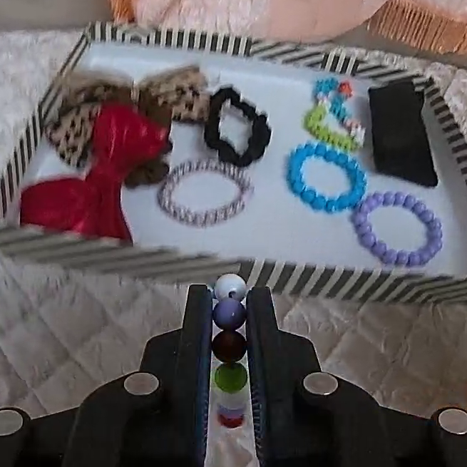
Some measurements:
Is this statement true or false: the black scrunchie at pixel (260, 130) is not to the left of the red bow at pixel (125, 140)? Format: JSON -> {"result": "true"}
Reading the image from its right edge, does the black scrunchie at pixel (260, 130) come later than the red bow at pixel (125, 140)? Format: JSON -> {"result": "no"}
